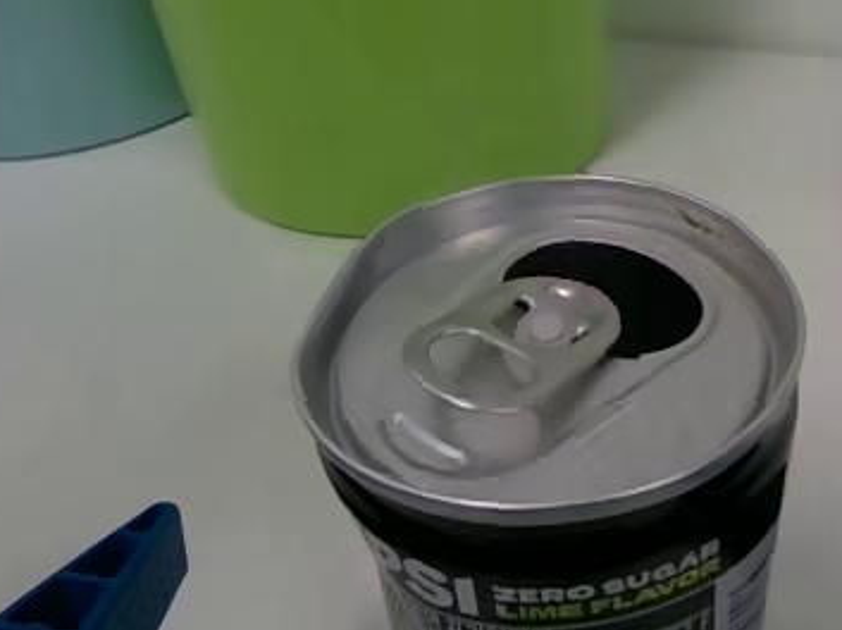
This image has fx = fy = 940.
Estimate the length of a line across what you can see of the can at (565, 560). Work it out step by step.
Real size ≈ 4.0 cm
Edges: (368, 537), (766, 585)
Size in pixels = sqrt((766 - 368)^2 + (585 - 537)^2) = 401 px
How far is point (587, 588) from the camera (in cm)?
8.2
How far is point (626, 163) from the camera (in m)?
0.32
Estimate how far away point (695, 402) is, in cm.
8.6
